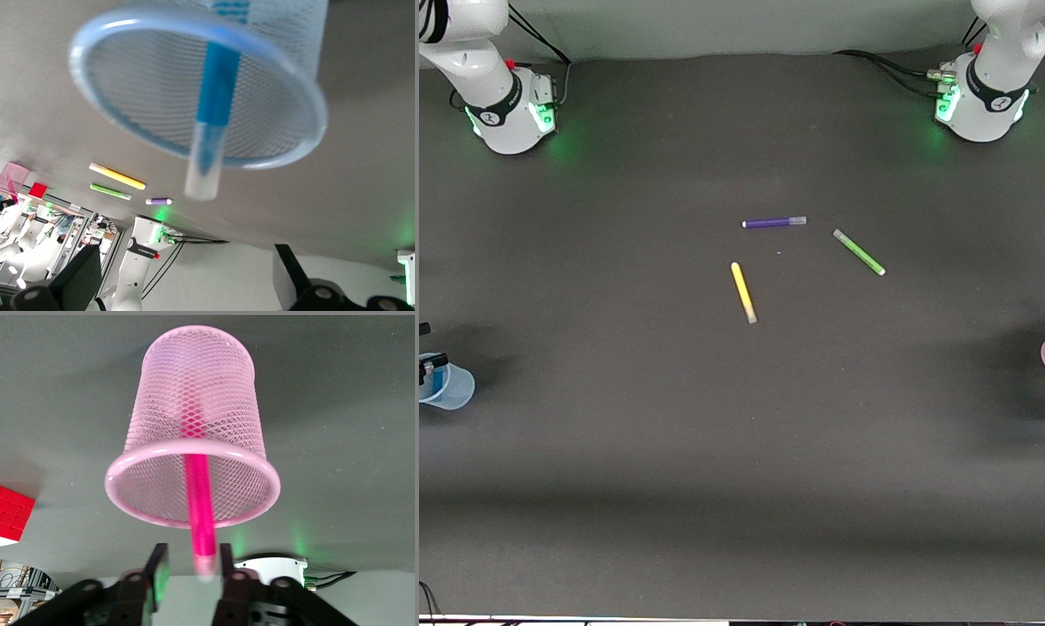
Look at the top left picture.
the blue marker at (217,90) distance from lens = 11.9 cm
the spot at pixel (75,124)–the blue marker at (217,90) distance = 38.6 cm
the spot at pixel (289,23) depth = 11.5 cm
